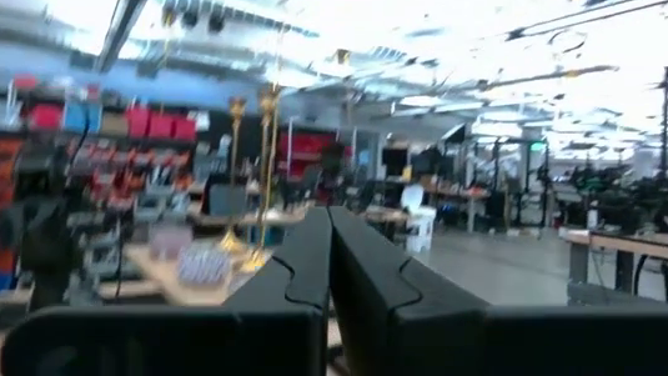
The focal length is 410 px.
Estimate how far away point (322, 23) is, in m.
4.197
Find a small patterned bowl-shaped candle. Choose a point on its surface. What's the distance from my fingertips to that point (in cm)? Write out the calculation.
Where the fingertips would meet: at (325, 221), depth ≈ 10.9 cm
Small patterned bowl-shaped candle: at (205, 262), depth ≈ 44.5 cm
Ahead = object depth − fingertip depth = 44.5 − 10.9 = 33.6 cm
Right of the fingertips ≈ -10.0 cm
Down from the fingertips ≈ 10.3 cm
Distance = √(ahead² + right² + down²) = √(33.6² + (-10.0)² + 10.3²) = 36.5 cm
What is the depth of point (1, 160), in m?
2.236
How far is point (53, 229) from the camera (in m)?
0.527
